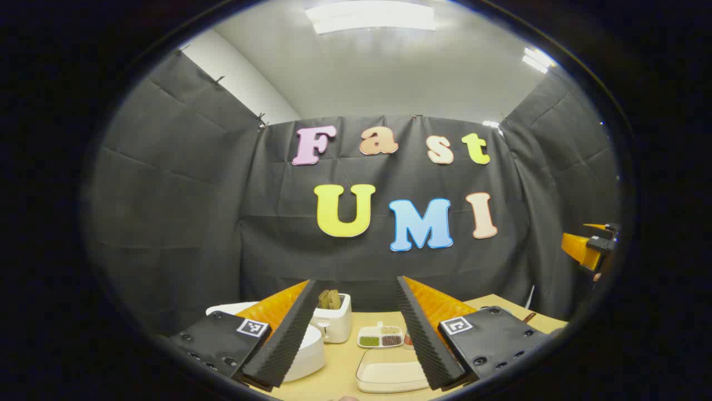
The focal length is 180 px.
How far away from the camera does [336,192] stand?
994mm

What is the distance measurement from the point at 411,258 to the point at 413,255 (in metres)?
0.021

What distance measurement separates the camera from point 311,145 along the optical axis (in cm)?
116.6

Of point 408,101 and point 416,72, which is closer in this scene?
point 416,72

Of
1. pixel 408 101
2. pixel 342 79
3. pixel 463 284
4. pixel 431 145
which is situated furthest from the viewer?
pixel 408 101

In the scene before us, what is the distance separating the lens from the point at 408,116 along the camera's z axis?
3.660ft

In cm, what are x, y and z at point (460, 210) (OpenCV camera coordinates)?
(57.5, 5.0, 85.2)

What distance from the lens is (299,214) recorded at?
99.0cm

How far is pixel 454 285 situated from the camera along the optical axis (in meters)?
0.709

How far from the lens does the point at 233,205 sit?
0.978 meters

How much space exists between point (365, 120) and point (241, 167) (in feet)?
3.238

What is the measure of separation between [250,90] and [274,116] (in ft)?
2.207

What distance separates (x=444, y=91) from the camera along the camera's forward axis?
1826 millimetres

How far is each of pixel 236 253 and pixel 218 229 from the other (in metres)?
0.222

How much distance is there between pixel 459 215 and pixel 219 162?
1481 mm

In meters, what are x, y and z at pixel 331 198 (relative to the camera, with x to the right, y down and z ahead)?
(-0.138, -0.023, 0.987)

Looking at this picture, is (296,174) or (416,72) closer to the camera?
(296,174)

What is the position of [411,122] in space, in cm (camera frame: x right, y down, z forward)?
(38.8, -63.0, 108.6)

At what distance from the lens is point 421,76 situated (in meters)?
1.663

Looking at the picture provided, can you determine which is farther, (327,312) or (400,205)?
(400,205)

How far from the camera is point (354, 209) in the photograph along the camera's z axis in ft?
3.114

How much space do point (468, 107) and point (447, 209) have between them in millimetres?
2374

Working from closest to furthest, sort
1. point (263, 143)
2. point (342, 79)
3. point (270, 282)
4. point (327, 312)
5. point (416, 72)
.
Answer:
1. point (327, 312)
2. point (270, 282)
3. point (263, 143)
4. point (416, 72)
5. point (342, 79)
